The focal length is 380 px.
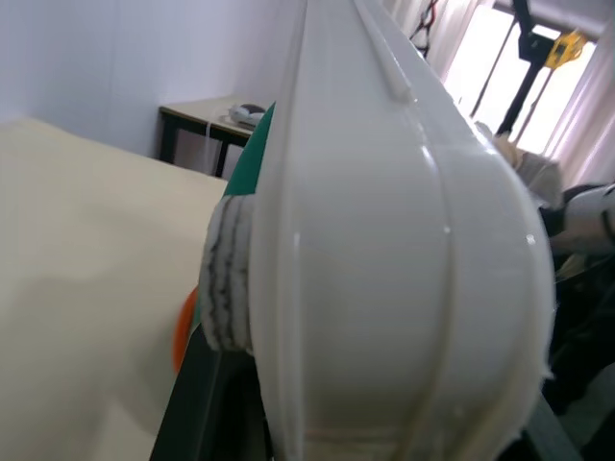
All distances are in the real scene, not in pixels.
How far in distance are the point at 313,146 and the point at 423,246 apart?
0.03 m

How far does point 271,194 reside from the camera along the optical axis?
2.43 inches

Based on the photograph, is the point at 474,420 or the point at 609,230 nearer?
the point at 474,420

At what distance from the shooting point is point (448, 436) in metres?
0.07

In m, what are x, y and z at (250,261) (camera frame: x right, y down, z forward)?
(-0.009, 0.005, 0.061)

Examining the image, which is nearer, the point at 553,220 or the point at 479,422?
the point at 479,422

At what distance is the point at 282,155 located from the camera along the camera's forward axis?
0.07 m

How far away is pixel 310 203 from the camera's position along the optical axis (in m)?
0.06

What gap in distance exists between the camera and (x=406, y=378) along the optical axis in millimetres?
60

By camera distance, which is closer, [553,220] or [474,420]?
[474,420]

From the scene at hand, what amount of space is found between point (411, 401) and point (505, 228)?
3.3 cm

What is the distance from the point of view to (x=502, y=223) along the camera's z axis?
2.46 inches

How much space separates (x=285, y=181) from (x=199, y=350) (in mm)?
35

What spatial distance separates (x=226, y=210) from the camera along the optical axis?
0.220ft

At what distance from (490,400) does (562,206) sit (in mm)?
423

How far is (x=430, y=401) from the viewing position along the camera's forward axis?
6.1 centimetres

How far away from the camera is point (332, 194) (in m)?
0.06

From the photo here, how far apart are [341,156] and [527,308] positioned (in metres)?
0.04

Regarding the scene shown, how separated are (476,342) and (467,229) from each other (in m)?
0.02

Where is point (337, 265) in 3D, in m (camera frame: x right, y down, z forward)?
(0.005, 0.005, 0.058)

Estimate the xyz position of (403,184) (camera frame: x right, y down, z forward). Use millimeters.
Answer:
(16, -8, 63)
